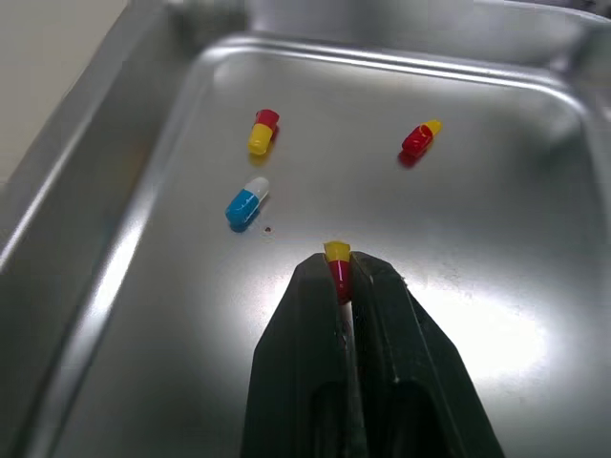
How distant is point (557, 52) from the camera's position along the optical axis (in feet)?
0.500

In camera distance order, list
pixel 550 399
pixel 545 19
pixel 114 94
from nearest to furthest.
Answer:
pixel 550 399 → pixel 114 94 → pixel 545 19

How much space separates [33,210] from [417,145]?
12.1 centimetres

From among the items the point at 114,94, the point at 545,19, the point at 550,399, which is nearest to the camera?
the point at 550,399

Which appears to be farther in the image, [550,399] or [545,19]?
[545,19]

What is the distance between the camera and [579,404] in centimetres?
9.9

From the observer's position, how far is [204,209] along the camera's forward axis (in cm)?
12.7

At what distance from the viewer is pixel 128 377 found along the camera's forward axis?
0.102 meters

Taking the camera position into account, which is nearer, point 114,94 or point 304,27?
point 114,94

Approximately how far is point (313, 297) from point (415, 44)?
13.2cm

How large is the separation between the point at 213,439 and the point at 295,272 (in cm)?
4.8

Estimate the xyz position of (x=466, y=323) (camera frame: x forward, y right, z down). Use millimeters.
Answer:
(109, 46, 27)

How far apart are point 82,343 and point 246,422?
0.231ft

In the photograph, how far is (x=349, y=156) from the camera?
0.139 meters

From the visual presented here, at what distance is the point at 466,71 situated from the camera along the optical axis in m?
0.160

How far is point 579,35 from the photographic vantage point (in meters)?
0.147

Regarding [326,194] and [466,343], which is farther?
[326,194]

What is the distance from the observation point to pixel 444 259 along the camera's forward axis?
119 millimetres

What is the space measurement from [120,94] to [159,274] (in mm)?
61

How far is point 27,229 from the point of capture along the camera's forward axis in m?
0.098

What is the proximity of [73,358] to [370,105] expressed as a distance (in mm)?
133

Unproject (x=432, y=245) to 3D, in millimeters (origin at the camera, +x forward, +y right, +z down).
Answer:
(121, 41, 5)

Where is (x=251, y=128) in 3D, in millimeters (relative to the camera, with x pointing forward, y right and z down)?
(146, -21, -39)
